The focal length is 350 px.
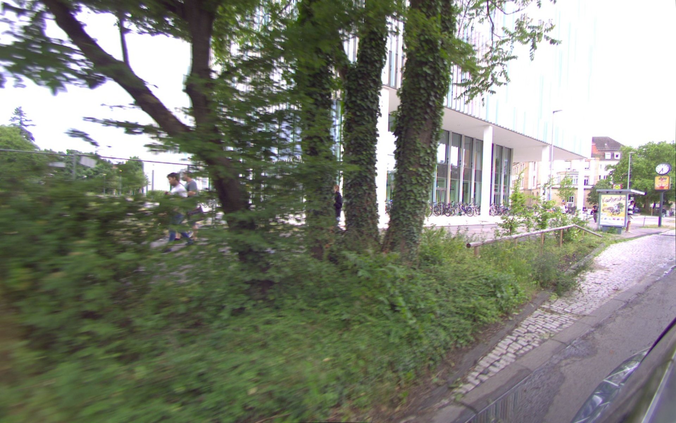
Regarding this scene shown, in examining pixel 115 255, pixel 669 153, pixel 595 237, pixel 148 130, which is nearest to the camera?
pixel 115 255

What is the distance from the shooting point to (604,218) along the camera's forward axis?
20.5m

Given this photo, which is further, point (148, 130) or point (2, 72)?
point (148, 130)

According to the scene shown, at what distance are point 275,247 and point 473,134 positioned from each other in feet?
122

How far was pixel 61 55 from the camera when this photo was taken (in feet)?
6.69

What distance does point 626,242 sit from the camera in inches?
610

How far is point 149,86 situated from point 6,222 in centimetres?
111

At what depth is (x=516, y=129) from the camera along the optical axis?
34071mm

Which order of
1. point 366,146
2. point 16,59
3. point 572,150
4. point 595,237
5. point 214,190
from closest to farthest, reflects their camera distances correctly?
1. point 16,59
2. point 214,190
3. point 366,146
4. point 595,237
5. point 572,150

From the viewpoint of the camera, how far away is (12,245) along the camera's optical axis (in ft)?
6.66

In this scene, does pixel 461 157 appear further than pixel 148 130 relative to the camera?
Yes

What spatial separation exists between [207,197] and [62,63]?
1382 mm

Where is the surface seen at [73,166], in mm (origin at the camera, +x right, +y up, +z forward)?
(-2166, 328, 2917)

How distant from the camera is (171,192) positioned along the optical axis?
356cm

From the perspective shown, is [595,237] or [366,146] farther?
[595,237]

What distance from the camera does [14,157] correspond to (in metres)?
2.58

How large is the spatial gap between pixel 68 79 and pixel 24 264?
3.39ft

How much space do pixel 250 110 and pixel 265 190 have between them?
0.88m

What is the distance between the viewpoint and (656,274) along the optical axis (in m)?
8.37

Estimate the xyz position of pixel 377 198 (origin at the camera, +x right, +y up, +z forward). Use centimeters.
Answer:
(68, 13, 545)

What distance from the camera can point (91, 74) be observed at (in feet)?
7.00

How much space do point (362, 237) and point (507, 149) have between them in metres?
48.2

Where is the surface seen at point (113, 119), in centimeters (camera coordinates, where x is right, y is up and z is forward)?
(-175, 67, 278)
